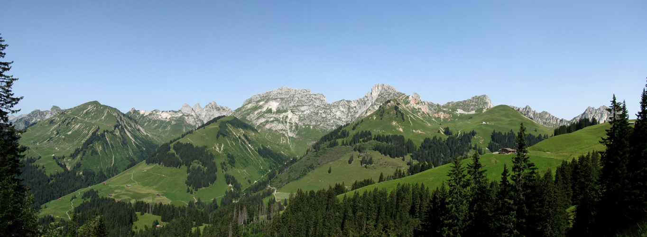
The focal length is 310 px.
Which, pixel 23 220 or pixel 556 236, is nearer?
pixel 23 220

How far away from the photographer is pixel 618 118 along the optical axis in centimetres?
4703

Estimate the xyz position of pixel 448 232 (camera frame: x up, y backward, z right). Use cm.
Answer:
(-1786, -4759, 1956)

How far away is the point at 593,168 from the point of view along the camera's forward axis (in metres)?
68.8

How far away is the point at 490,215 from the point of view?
42.8m

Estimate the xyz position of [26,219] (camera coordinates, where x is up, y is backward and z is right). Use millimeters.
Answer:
(-10474, -31719, -30832)

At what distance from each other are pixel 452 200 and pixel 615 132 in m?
26.2

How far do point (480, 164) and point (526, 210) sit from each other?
28.3 ft

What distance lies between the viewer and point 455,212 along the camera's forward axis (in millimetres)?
46969

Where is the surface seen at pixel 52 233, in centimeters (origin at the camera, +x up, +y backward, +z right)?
(-1284, -3406, -3025)

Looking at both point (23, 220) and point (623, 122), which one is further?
point (623, 122)

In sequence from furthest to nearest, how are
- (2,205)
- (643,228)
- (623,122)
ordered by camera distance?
(623,122)
(643,228)
(2,205)

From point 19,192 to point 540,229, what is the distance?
63750mm

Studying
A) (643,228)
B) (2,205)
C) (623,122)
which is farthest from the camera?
(623,122)

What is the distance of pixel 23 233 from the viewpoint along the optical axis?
1245 inches

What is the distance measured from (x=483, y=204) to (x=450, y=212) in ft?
16.2

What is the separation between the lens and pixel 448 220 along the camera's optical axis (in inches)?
1875

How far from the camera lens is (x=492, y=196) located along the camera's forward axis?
46.7 metres

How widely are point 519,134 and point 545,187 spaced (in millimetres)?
14505

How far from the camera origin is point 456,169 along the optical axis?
48656mm

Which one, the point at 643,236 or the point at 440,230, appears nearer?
the point at 643,236

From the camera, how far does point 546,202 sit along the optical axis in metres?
44.2

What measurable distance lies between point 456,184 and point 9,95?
59173 millimetres
